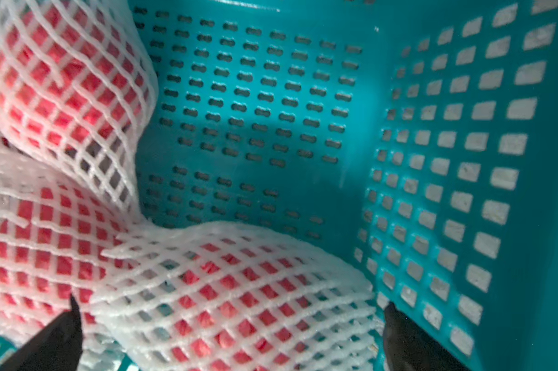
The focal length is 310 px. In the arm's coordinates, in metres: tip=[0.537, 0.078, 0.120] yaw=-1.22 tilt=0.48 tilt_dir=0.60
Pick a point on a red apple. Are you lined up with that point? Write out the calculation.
Red apple: at (225, 282)
Where the gripper would land: (245, 289)
Error right in the image: about -0.008 m
Error up in the image: about 0.002 m
Image right, in the arm's axes = (cos(yaw), sin(yaw)) = (cos(-1.22), sin(-1.22)) = (0.344, -0.939)
Image up, in the arm's axes = (-sin(yaw), cos(yaw)) = (0.939, 0.344)
Move = error right * image right + error up * image up = -0.008 * (0.344, -0.939) + 0.002 * (0.939, 0.344) = (-0.001, 0.008) m
Goal = tip + move = (0.537, 0.078) + (-0.001, 0.008) = (0.536, 0.086) m
Length of the move = sqrt((-0.001)^2 + 0.008^2) = 0.008 m
Lined up (within 0.02 m)? 0.008 < 0.02, so yes
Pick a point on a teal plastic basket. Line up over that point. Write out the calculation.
Teal plastic basket: at (474, 30)
Where the gripper would land: (245, 289)
Error right in the image: about 0.091 m
Error up in the image: about 0.099 m
Image right, in the arm's axes = (cos(yaw), sin(yaw)) = (cos(-1.22), sin(-1.22)) = (0.344, -0.939)
Image up, in the arm's axes = (-sin(yaw), cos(yaw)) = (0.939, 0.344)
Move = error right * image right + error up * image up = 0.091 * (0.344, -0.939) + 0.099 * (0.939, 0.344) = (0.124, -0.051) m
Goal = tip + move = (0.537, 0.078) + (0.124, -0.051) = (0.661, 0.027) m
Length of the move = sqrt(0.124^2 + (-0.051)^2) = 0.134 m
Lined up before the move (within 0.02 m)? 0.134 >= 0.02, so no
